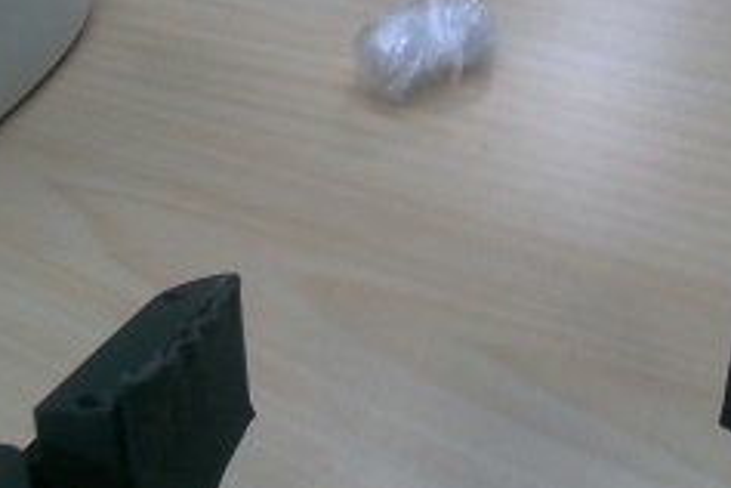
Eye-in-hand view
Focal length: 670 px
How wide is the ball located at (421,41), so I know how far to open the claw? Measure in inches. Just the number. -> 1.2
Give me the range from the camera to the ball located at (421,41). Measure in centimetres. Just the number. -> 22.1
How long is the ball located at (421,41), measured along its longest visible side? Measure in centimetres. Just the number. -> 5.2
